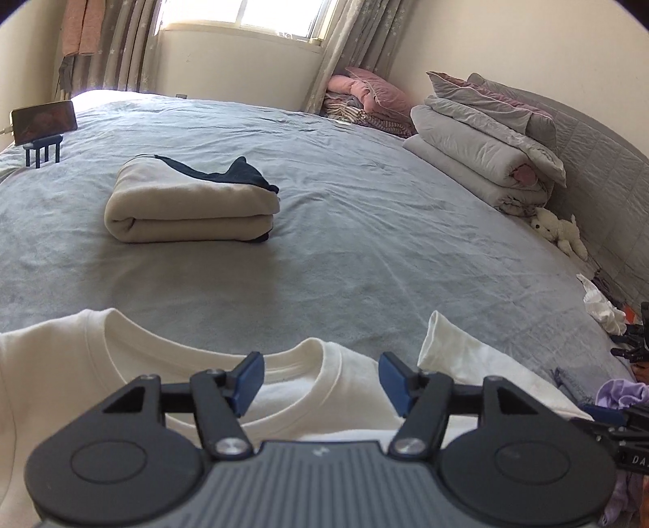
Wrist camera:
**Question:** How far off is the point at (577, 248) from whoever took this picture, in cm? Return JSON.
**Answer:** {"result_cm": 90.2}

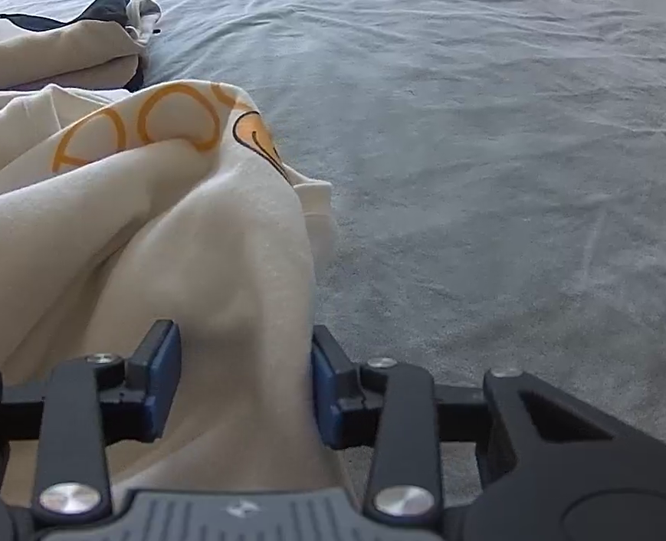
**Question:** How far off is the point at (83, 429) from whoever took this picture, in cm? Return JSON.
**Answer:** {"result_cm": 7.0}

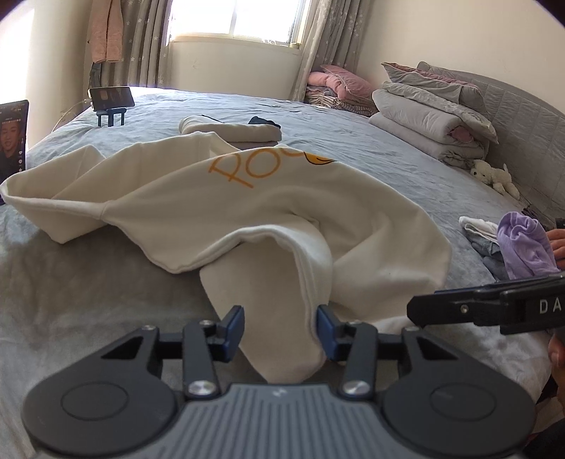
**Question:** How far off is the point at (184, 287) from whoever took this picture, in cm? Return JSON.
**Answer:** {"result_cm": 20.1}

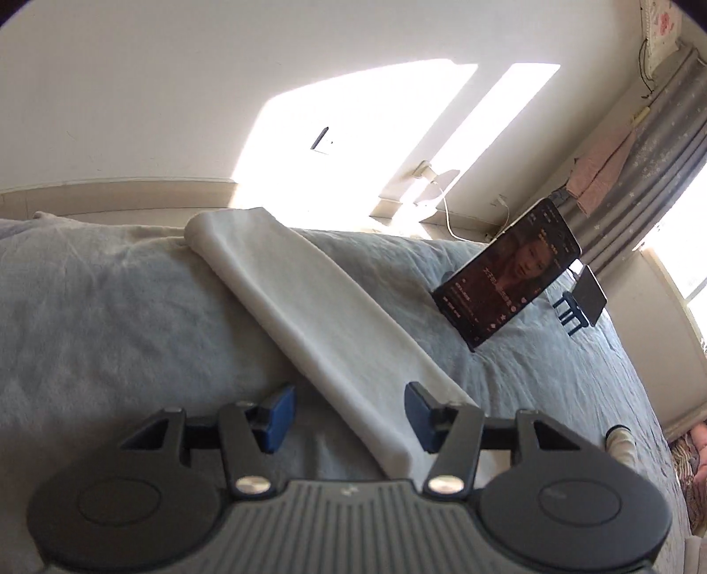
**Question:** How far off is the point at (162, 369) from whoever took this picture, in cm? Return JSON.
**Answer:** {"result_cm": 12.3}

